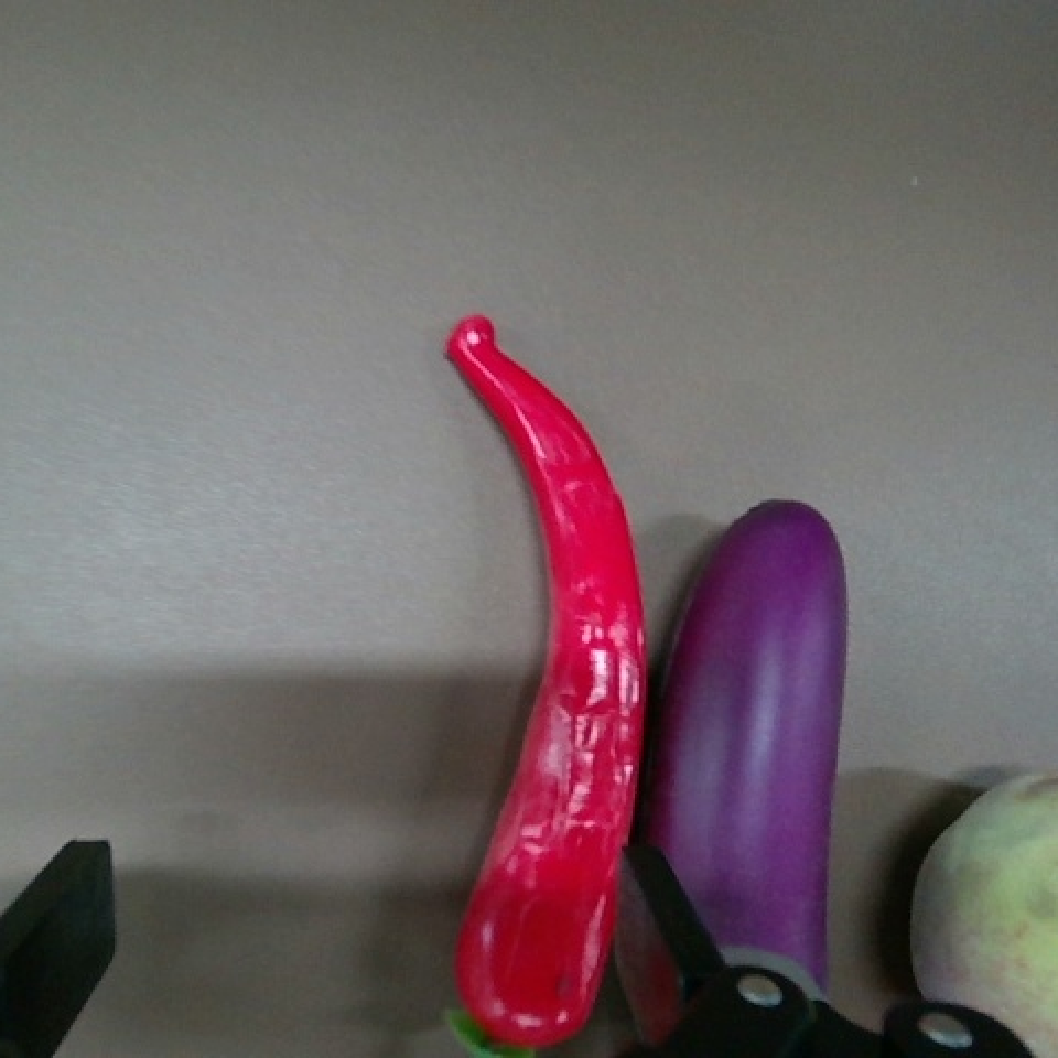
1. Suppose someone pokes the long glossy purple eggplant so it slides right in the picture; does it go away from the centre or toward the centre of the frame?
Away from the centre
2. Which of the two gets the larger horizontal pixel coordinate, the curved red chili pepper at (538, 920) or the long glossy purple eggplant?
The long glossy purple eggplant
